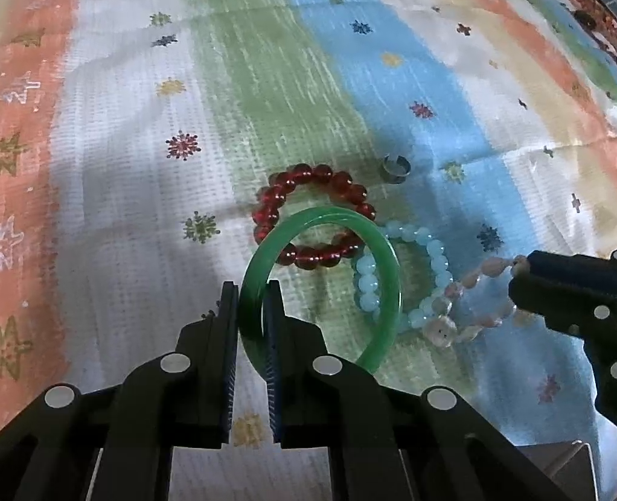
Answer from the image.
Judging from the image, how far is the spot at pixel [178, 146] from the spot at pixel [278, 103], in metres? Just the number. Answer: 0.082
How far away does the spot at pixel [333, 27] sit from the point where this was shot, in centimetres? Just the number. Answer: 31.1
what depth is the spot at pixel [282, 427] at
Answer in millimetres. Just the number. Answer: 71
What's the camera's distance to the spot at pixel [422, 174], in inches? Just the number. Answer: 10.2
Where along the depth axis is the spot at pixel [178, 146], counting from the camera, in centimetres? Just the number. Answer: 22.5
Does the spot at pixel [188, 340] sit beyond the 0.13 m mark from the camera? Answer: No.
